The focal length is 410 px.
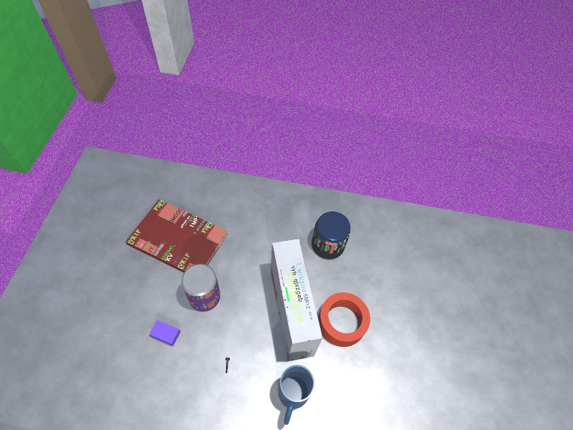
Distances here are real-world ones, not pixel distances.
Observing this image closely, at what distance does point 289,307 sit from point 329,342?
0.187 m

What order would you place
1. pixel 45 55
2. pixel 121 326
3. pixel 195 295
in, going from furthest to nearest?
pixel 45 55 > pixel 121 326 > pixel 195 295

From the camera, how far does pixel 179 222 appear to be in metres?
1.056

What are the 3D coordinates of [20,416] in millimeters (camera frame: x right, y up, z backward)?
(-533, -404, -828)

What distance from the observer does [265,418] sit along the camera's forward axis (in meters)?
0.849

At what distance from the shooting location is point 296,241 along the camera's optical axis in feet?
2.913

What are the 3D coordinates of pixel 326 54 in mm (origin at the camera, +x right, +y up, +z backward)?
(264, 1064, -2748)

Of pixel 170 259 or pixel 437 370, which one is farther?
pixel 170 259

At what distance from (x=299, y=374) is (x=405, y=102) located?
210.3 cm

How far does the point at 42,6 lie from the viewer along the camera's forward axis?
1.927m

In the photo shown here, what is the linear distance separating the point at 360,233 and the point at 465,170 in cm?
147.8

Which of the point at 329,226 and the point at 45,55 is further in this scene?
the point at 45,55

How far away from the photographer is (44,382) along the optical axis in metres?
0.863

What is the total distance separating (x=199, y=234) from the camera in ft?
3.415

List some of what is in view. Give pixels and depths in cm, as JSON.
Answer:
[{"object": "block", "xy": [165, 332], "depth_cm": 90.8}, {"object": "box", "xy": [294, 300], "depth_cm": 82.0}, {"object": "mug", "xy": [295, 388], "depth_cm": 87.8}, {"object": "jar", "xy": [331, 235], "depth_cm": 96.3}]

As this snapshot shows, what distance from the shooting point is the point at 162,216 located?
1.062 m

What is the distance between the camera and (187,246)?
1023 millimetres

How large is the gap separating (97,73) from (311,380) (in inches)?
85.57
